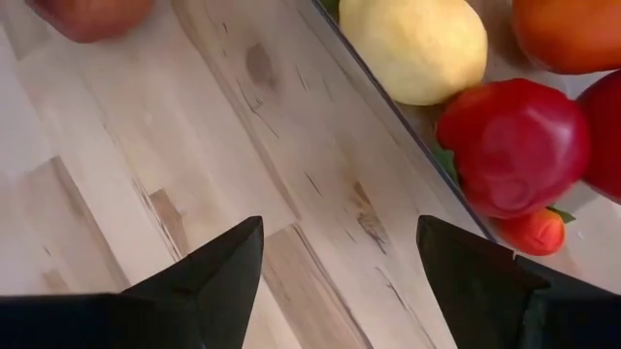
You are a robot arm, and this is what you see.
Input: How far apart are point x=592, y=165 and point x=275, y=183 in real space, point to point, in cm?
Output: 17.2
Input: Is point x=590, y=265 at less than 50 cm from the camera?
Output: yes
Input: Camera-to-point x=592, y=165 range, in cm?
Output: 15.1
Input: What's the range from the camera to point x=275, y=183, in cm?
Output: 21.0
